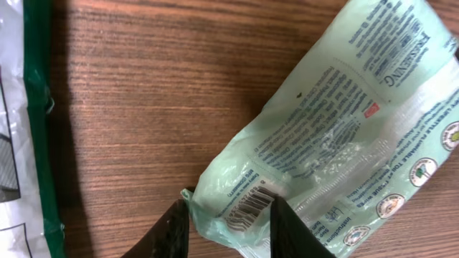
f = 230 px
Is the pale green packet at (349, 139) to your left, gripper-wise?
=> No.
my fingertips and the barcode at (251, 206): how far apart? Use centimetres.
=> 1.2 cm.
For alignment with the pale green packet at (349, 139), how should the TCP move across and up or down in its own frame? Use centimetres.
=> Move 4.6 cm to the right and 3.1 cm up.
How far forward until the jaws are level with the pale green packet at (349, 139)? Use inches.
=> Something like 0.2 in.
